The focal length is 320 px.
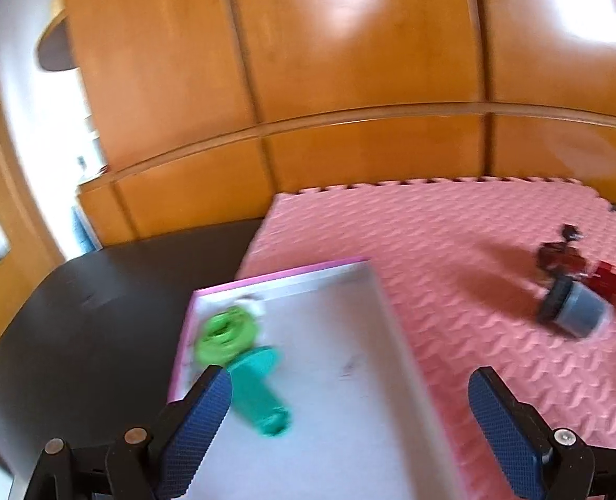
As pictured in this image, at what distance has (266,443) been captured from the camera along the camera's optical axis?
0.207 m

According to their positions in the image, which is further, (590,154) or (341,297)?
(590,154)

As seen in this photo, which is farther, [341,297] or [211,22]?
[211,22]

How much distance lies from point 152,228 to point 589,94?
37.36 inches

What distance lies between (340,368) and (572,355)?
0.691 ft

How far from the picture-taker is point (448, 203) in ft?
1.474

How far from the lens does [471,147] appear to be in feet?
1.589

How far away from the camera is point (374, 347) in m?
0.264

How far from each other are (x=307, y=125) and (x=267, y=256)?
246 millimetres

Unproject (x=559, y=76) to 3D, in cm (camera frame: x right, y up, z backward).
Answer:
(40.8, 31.4, -36.4)

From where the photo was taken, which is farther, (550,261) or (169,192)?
(169,192)

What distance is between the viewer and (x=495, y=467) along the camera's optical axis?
15.2 centimetres

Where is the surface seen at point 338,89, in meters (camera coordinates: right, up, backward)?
(0.042, 0.261, -0.475)

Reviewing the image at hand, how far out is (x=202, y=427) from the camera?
85 millimetres

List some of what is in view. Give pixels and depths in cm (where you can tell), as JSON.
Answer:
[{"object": "red block", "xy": [608, 279], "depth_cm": 22.8}, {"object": "shallow pink-rimmed tray", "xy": [402, 349]}, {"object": "black table", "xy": [85, 316], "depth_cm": 48.7}, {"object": "teal flanged peg", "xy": [260, 397], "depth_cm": 20.8}, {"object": "dark cap", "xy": [556, 299], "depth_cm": 20.9}, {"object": "pink foam mat", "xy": [436, 227], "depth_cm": 40.4}]

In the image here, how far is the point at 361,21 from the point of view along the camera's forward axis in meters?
0.402

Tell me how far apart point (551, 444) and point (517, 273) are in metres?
0.301

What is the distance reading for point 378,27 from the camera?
15.90 inches
